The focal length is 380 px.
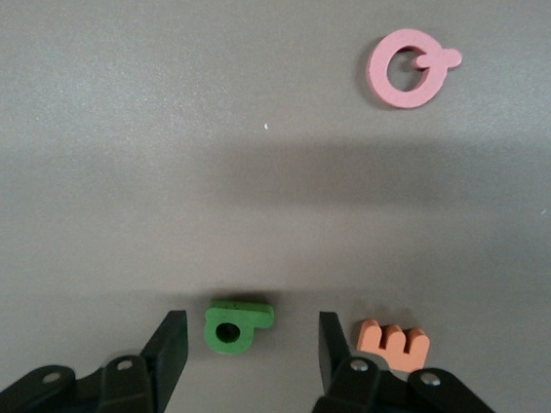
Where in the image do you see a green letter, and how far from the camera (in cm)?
(235, 324), 18.7 cm

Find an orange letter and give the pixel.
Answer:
[391,341]

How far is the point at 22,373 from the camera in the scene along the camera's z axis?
0.194 metres

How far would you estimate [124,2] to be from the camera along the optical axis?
163mm

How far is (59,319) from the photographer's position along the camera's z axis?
0.621ft

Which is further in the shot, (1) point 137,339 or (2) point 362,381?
(1) point 137,339

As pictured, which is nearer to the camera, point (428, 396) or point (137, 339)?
point (428, 396)

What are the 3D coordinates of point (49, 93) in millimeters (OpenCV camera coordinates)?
(-103, -51, 170)

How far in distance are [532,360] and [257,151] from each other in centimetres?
17.5

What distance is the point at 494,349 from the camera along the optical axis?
19.2 cm

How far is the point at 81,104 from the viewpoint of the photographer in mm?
170

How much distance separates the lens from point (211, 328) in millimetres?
182

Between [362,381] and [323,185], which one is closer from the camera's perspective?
[362,381]

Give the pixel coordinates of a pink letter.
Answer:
[409,66]

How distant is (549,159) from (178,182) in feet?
0.569

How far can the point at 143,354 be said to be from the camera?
4.82 inches

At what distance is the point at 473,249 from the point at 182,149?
14.7 centimetres

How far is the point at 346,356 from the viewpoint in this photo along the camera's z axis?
123 mm

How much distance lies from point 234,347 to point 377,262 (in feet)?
0.265

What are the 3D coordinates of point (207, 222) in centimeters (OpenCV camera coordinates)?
(-3.3, 0.8, 18.0)
